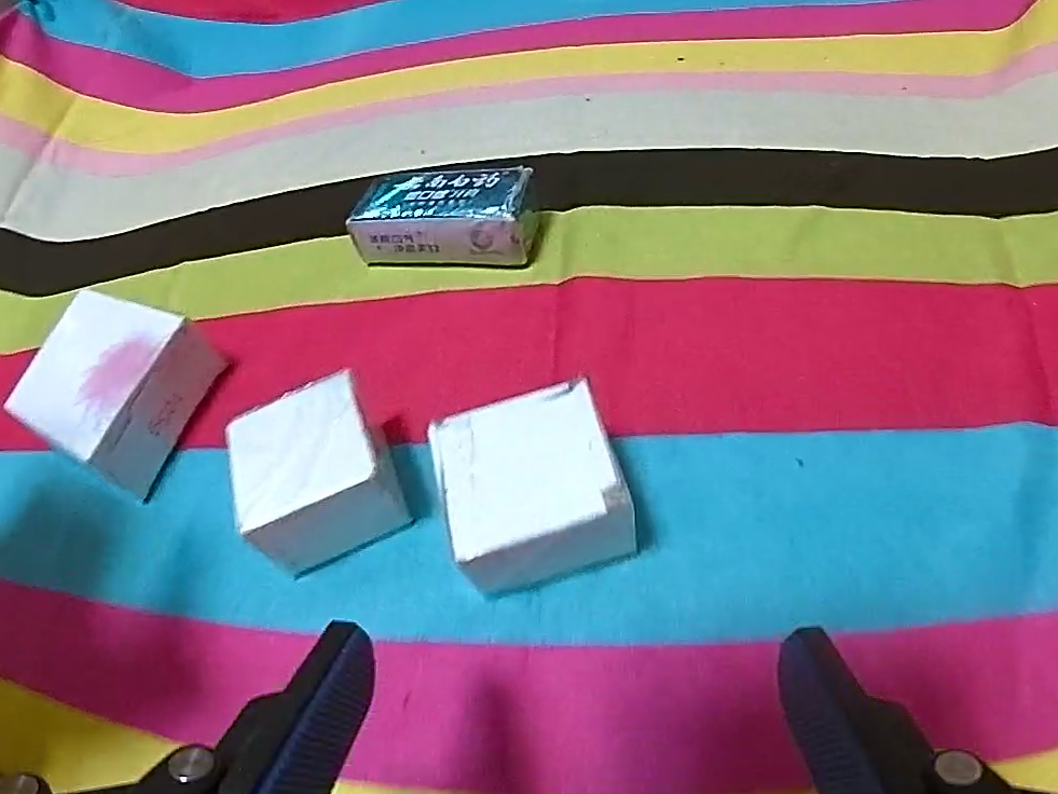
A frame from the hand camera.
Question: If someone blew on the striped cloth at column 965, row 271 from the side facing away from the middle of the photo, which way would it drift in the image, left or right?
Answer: left

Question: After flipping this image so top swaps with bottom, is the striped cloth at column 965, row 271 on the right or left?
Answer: right

